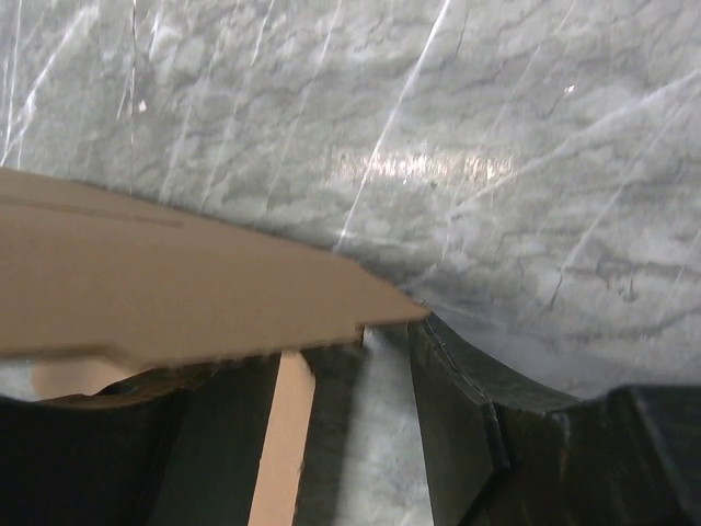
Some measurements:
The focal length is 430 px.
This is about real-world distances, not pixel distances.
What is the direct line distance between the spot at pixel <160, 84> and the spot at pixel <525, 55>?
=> about 6.9 inches
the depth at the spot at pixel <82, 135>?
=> about 9.9 inches
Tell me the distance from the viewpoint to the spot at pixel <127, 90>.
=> about 9.0 inches
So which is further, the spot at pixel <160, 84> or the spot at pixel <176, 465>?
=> the spot at pixel <160, 84>
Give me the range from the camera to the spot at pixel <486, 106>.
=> about 5.3 inches
